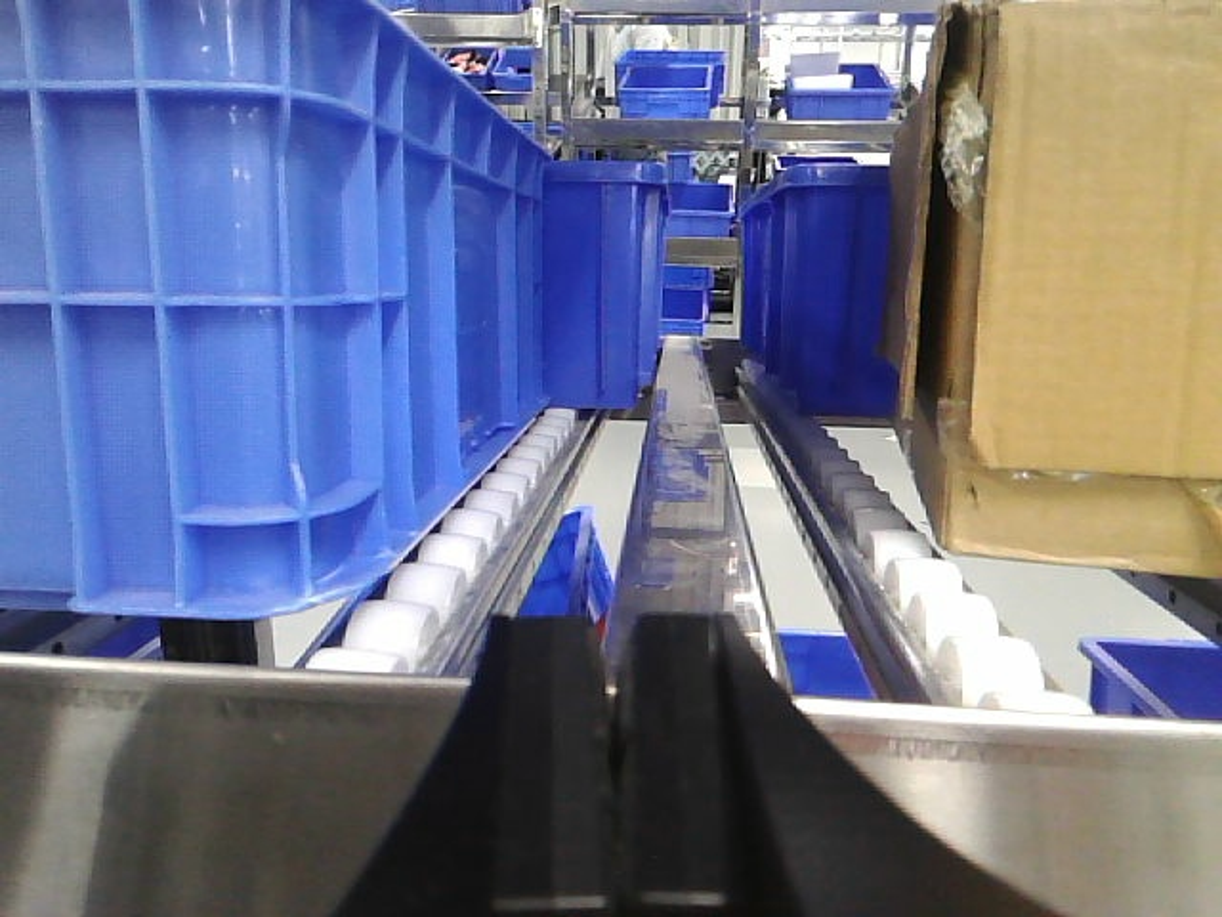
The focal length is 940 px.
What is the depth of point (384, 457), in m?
0.303
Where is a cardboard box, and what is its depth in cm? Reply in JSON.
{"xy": [1054, 323], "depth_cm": 32.2}
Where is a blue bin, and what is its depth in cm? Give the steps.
Position in the image: (604, 209)
Endpoints: (601, 406), (605, 161)
Apparent size = √((605 − 601)² + (406 − 161)²) = 245 px
Physical size ≈ 16.8 cm
Depth = focal length × physical size ÷ apparent size = 940 × 16.8 ÷ 245 = 64.5 cm
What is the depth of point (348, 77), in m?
0.269
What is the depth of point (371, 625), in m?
0.303
